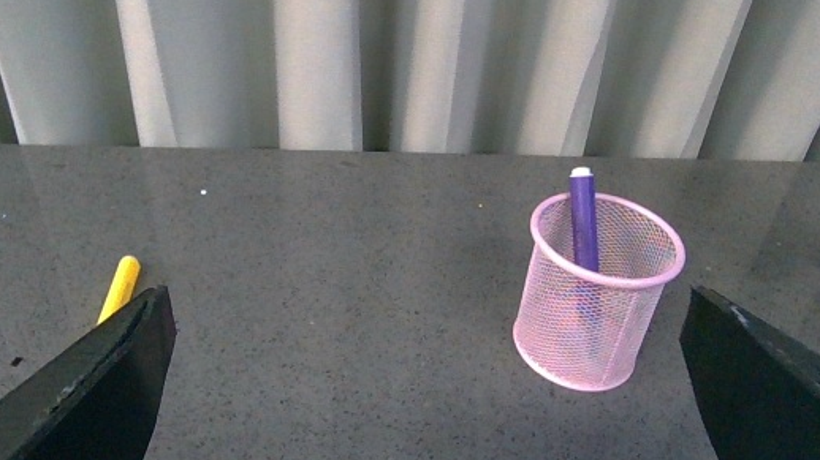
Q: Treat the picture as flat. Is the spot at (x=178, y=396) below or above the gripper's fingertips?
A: Below.
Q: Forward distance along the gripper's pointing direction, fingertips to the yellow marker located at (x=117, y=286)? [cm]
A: Roughly 27.7 cm.
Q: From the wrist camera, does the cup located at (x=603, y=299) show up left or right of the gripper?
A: Right.
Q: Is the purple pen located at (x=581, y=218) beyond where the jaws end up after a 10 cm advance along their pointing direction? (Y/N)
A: Y.
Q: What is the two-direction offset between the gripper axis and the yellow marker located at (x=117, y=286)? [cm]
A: 18.5 cm left, 22.4 cm down.
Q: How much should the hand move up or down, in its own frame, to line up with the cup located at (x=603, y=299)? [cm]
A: 16.7 cm down.
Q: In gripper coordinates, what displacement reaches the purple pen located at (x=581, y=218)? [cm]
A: 13.0 cm right, 15.3 cm down, 25.8 cm forward.
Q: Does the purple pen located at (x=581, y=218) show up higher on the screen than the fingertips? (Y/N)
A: Y.
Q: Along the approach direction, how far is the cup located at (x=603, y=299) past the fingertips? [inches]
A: Roughly 7.8 in.
